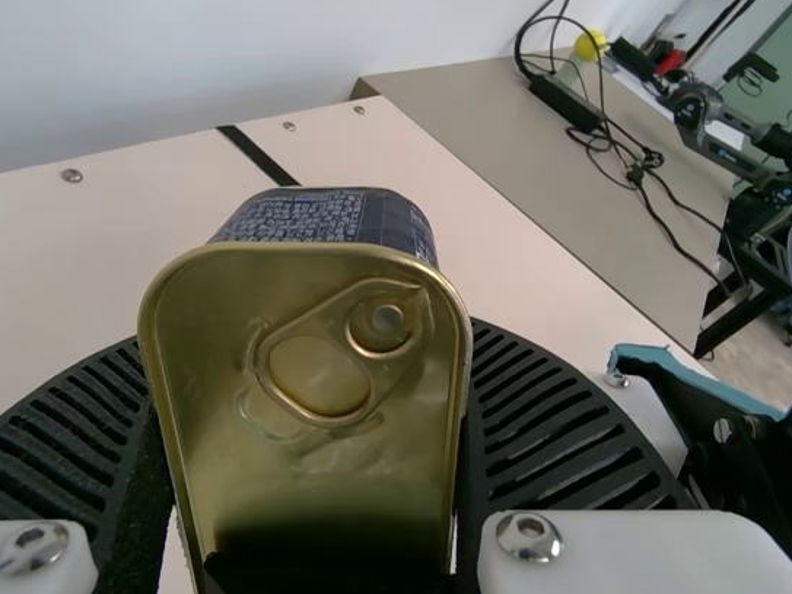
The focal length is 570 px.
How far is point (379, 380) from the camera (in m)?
0.102
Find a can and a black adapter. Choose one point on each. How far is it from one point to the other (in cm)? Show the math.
Can: pixel (308, 364), depth ~ 10.2 cm
Black adapter: pixel (568, 102), depth ~ 108.6 cm
Difference in the image plane ~ 59.0 cm
Depth difference = 108.6 - 10.2 = 98.4 cm
Distance = sqrt(difference in the image plane**2 + depth difference**2) = sqrt(59.0**2 + 98.4**2) = 114.7 cm
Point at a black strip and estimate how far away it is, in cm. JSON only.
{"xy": [266, 164], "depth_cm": 54.4}
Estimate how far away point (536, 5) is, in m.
1.120
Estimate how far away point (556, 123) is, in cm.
104.5
